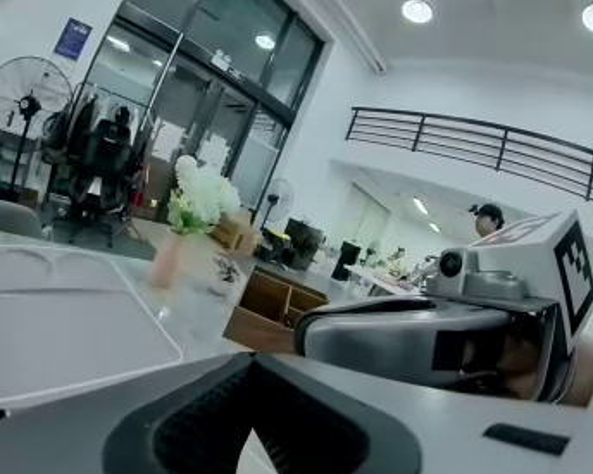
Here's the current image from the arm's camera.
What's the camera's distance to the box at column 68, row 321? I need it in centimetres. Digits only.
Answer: 21.1
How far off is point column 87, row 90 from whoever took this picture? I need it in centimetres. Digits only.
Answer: 211.4
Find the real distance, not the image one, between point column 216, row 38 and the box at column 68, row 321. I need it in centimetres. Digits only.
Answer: 444.3
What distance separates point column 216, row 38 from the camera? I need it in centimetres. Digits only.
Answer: 322.2
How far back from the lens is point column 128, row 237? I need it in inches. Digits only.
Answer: 101.7
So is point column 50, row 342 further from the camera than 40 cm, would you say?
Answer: No.
